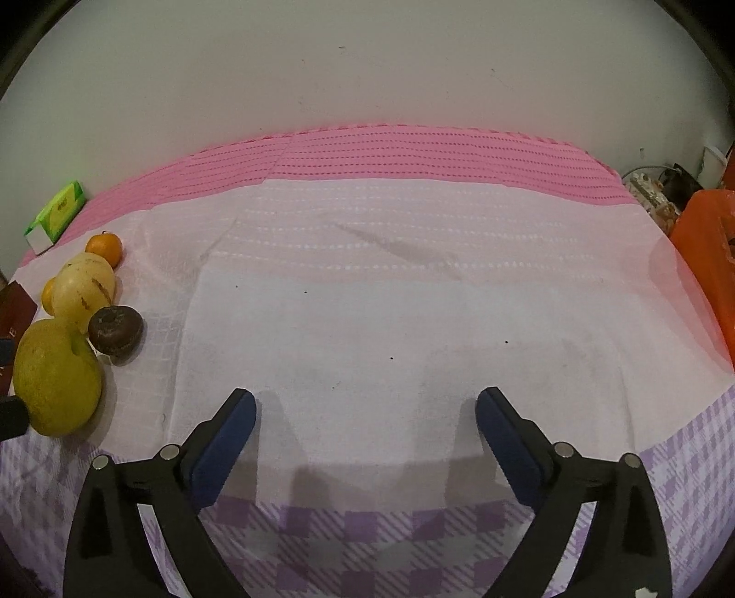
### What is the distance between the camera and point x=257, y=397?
4.4 inches.

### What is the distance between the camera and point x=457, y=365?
4.8 inches.

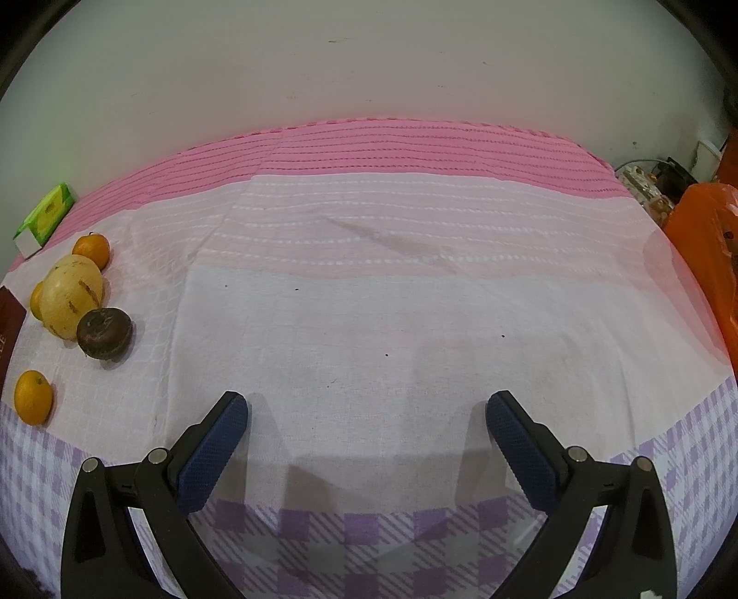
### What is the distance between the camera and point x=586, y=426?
3.8 inches.

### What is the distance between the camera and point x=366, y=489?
3.5 inches.

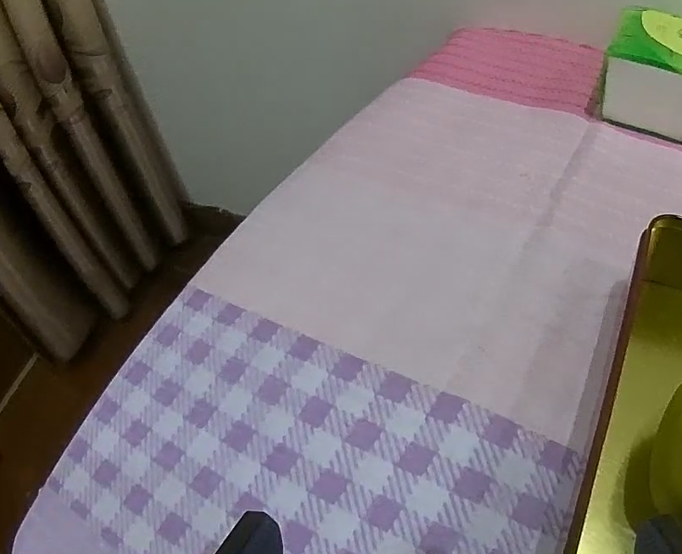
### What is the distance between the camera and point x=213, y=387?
9.6 inches.

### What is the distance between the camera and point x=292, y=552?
7.2 inches.

